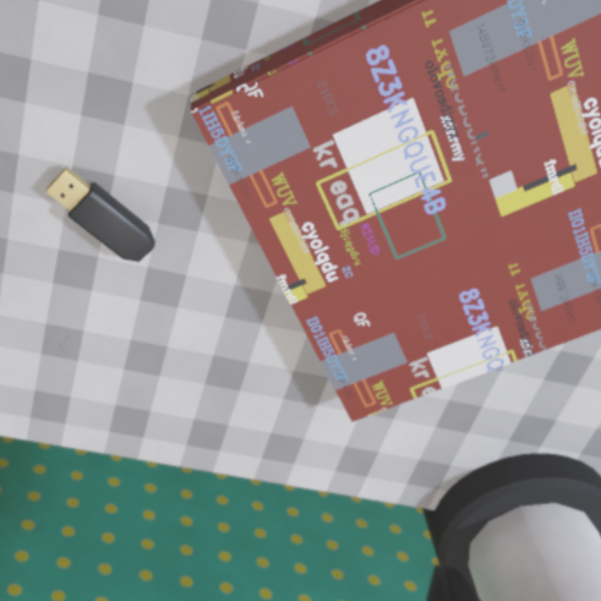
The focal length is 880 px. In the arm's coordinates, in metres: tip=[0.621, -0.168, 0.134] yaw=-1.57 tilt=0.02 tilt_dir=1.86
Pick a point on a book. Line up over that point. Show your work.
Book: at (450, 179)
Where the gripper would land: (178, 93)
Error right in the image: about 0.100 m
Error up in the image: about -0.023 m
Image right, in the arm's axes = (cos(yaw), sin(yaw)) = (cos(-1.57), sin(-1.57)) = (0.001, -1.000)
Image up, in the arm's axes = (-sin(yaw), cos(yaw)) = (1.000, 0.001)
Move = error right * image right + error up * image up = 0.100 * (0.001, -1.000) + (-0.023) * (1.000, 0.001) = (-0.023, -0.100) m
New position = tip + move = (0.621, -0.168) + (-0.023, -0.100) = (0.598, -0.268) m
Length of the move = sqrt((-0.023)^2 + (-0.100)^2) = 0.103 m
Already lined up (within 0.02 m)? 0.103 >= 0.02, so no
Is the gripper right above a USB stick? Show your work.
USB stick: at (103, 215)
Where the gripper would land: (178, 93)
Error right in the image: about -0.027 m
Error up in the image: about -0.045 m
Image right, in the arm's axes = (cos(yaw), sin(yaw)) = (cos(-1.57), sin(-1.57)) = (0.001, -1.000)
Image up, in the arm's axes = (-sin(yaw), cos(yaw)) = (1.000, 0.001)
Move = error right * image right + error up * image up = -0.027 * (0.001, -1.000) + (-0.045) * (1.000, 0.001) = (-0.045, 0.027) m
New position = tip + move = (0.621, -0.168) + (-0.045, 0.027) = (0.576, -0.141) m
Length of the move = sqrt((-0.045)^2 + 0.027^2) = 0.052 m
Lined up (within 0.02 m)? 0.052 >= 0.02, so no
